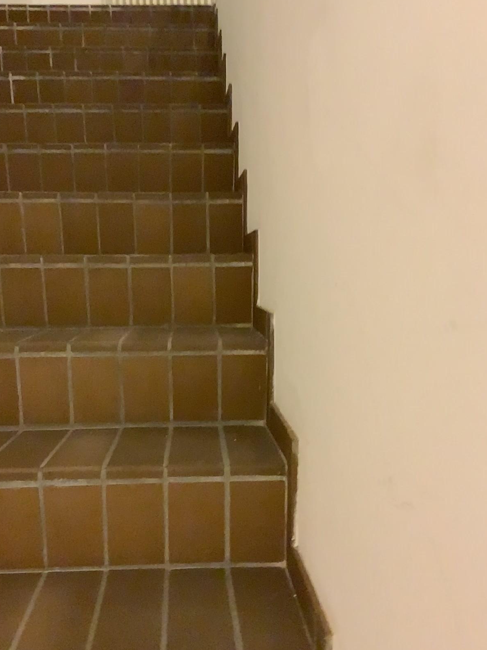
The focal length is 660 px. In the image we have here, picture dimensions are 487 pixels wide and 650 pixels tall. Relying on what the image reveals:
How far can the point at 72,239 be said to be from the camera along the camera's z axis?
1848mm

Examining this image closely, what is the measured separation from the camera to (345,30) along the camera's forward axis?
774 mm

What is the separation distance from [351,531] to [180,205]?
4.60ft

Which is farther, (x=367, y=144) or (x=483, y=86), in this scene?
(x=367, y=144)

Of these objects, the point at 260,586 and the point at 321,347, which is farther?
the point at 260,586

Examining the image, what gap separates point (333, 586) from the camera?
0.84 meters

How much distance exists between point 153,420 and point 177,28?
2.54m

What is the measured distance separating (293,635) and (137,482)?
0.35 m

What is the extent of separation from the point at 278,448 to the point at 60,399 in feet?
1.61

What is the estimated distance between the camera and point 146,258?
1666 millimetres

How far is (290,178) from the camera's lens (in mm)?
1161

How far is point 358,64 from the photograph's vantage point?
28.5 inches

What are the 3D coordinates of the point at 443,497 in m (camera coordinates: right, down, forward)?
(0.15, 0.13, 0.49)

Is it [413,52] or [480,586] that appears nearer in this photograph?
[480,586]

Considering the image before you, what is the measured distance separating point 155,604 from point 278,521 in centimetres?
25

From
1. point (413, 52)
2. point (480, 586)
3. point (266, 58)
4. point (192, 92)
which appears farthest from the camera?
point (192, 92)

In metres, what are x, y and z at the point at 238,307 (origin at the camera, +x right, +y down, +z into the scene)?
(-0.01, -0.04, 1.67)

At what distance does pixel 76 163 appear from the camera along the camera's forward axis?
2.15m

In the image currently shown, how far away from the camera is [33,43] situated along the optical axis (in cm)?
299

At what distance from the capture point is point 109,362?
4.47 feet

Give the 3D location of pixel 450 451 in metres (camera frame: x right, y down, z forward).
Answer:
(0.15, 0.09, 0.48)

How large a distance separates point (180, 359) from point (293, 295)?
355mm

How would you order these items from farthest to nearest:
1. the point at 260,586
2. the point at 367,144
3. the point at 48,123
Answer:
the point at 48,123, the point at 260,586, the point at 367,144
